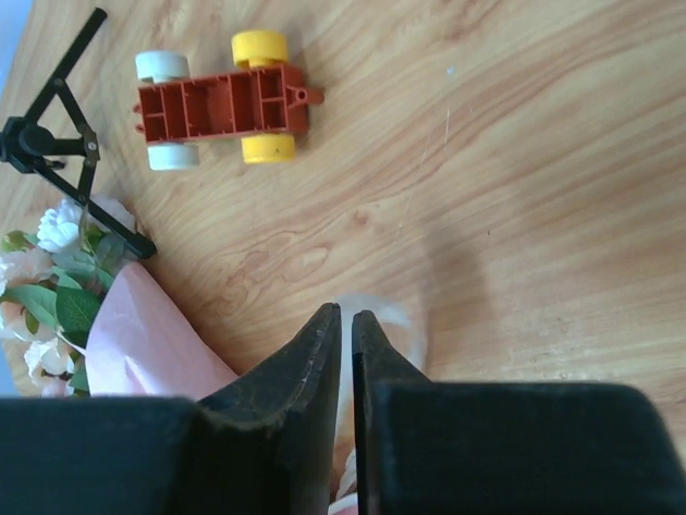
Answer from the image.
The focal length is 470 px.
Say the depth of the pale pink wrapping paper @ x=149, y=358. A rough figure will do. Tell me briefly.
Looking through the camera, the pale pink wrapping paper @ x=149, y=358 is about 29cm away.
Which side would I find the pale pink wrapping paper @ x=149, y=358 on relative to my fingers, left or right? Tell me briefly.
The pale pink wrapping paper @ x=149, y=358 is positioned to the gripper's left.
